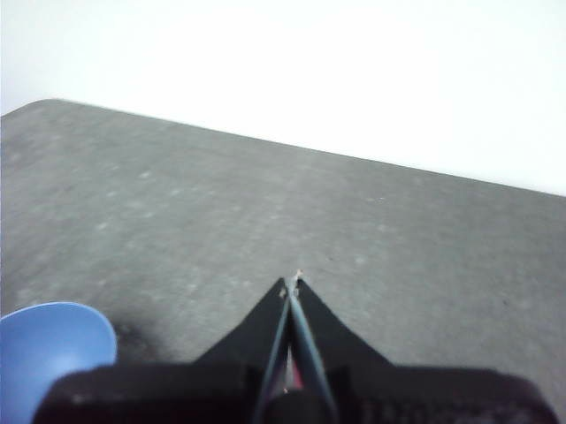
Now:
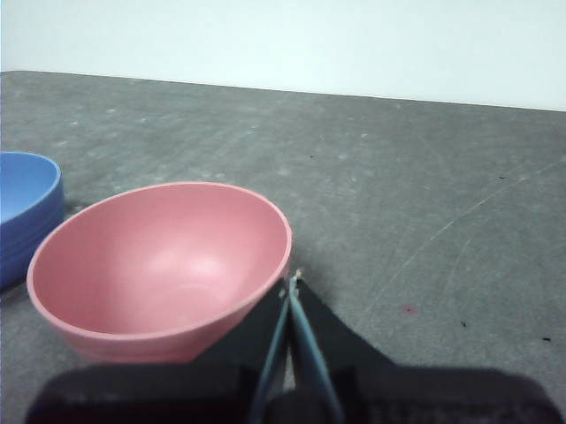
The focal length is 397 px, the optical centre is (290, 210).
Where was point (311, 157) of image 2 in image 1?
[331, 262]
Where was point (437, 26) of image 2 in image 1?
[464, 110]
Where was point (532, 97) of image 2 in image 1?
[552, 183]
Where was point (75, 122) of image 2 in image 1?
[112, 192]
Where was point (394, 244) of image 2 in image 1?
hidden
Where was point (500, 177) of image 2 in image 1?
[506, 306]
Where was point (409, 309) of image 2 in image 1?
out of view
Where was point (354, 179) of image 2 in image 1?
[369, 299]
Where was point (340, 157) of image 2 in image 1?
[358, 264]
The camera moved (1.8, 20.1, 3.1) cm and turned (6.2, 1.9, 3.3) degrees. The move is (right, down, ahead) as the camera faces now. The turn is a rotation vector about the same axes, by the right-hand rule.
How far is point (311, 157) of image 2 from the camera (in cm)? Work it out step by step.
In image 1: (331, 262)
Lens distortion: small
Corrected for the turn = (331, 262) rotated by (-6.2, -1.9, -3.3) degrees = (323, 304)
Disparity in y = 304 - 157 = 147 px
Pixels from centre = 304 - 210 = 94 px
Depth = (focal length * move down - pixels from centre * move ahead) / disparity = (397 * 20.1 - 94 * 3.1) / 147 = (7979.7 - 291.4) / 147 = 7688.3 / 147 = 52.3 cm
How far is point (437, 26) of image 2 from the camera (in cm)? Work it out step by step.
In image 1: (464, 110)
Lens distortion: small
Corrected for the turn = (464, 110) rotated by (-6.2, -1.9, -3.3) degrees = (440, 147)
Disparity in y = 147 - 26 = 121 px
Pixels from centre = 147 - 210 = -63 px
Depth = (focal length * move down - pixels from centre * move ahead) / disparity = (397 * 20.1 - (-63) * 3.1) / 121 = (7979.7 - (-195.3)) / 121 = 8175 / 121 = 67.6 cm
